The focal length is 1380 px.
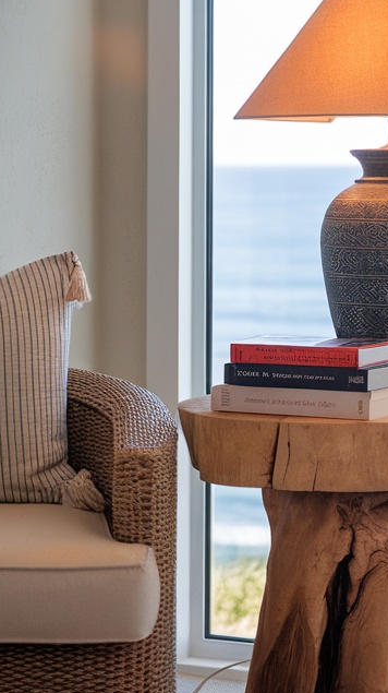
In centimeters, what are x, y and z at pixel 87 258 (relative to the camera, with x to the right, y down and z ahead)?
(-24, -20, 313)

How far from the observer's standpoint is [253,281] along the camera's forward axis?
3.11 metres

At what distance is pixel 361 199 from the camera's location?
2.29m

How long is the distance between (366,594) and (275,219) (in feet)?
3.56

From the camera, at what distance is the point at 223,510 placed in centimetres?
317

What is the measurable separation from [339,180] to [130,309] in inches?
21.8

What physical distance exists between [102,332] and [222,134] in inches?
20.8

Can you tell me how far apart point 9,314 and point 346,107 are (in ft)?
2.10

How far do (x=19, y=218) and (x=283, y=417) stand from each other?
0.99 metres

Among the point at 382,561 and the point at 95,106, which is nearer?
the point at 382,561

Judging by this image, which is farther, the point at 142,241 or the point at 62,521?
the point at 142,241

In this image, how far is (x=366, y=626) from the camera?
223 centimetres

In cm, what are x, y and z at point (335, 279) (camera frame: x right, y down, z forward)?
(24, -11, 232)

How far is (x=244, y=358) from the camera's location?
2.23 metres

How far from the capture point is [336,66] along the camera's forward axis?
7.27 ft

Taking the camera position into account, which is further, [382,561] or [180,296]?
[180,296]

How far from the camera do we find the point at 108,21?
3.12 m

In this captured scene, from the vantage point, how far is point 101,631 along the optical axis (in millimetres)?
1966

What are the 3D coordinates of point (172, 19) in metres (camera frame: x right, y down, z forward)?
(-0.05, -0.72, 3.02)

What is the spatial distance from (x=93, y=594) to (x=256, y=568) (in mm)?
1254

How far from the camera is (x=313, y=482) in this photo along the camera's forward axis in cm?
211
